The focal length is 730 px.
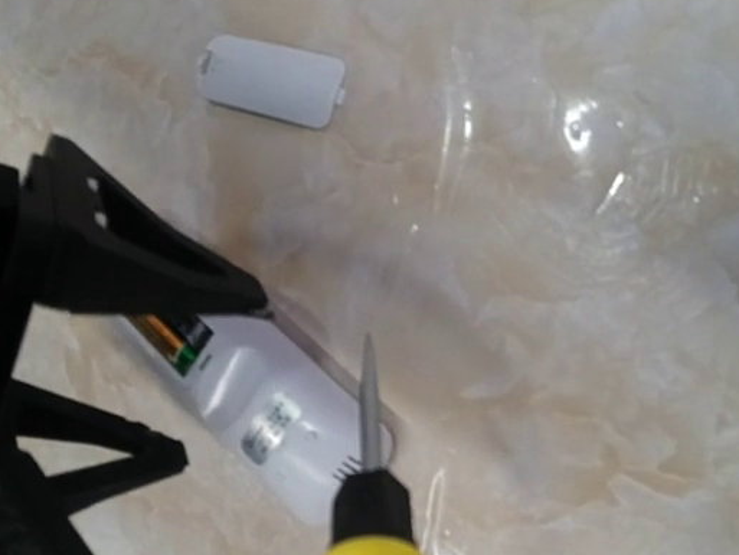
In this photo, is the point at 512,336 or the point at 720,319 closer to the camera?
the point at 720,319

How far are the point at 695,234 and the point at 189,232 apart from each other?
18.8 centimetres

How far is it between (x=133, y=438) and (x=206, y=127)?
0.127m

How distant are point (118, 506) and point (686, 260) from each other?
24.2 cm

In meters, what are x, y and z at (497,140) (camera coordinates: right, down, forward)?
(0.043, -0.046, 0.244)

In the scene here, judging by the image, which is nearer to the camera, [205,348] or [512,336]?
[512,336]

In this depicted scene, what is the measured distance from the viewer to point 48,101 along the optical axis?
33.1cm

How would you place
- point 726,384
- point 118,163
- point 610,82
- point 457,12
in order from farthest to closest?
point 118,163 > point 457,12 > point 610,82 > point 726,384

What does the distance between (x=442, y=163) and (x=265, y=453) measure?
116 mm

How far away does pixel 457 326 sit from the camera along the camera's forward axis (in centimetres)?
24.5

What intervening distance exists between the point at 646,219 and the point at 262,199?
0.139m

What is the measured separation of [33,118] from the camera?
334 mm

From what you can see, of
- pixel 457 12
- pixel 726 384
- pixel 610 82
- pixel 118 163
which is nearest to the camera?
pixel 726 384

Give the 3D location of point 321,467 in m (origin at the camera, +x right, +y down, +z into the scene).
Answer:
(-0.016, 0.063, 0.238)

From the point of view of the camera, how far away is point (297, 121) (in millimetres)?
273

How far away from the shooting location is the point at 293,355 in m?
0.257

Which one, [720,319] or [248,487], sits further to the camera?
[248,487]

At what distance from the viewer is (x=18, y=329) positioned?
0.544 ft

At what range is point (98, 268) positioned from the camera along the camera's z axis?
0.172 m

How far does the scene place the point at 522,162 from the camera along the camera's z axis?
0.241 meters

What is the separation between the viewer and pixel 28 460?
145 mm

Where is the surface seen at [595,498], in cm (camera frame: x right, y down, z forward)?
(7.2, 7.0, 22.2)
